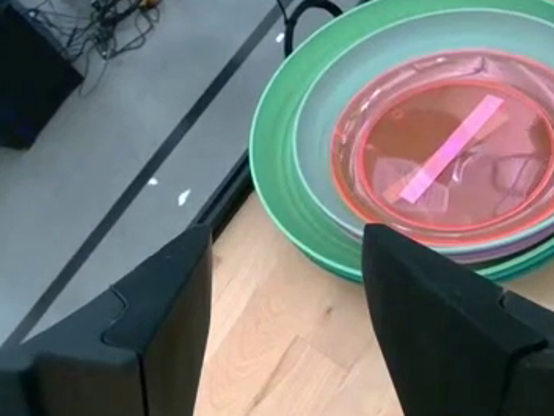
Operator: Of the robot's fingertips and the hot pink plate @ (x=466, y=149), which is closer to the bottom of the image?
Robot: the robot's fingertips
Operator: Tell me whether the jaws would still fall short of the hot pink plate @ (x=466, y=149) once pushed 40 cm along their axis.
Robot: no
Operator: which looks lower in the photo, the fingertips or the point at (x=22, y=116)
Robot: the fingertips
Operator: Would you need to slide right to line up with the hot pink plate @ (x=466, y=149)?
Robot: yes
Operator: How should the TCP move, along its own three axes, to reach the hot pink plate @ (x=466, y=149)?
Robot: 13.7 cm to the right; 4.7 cm down; 21.8 cm forward
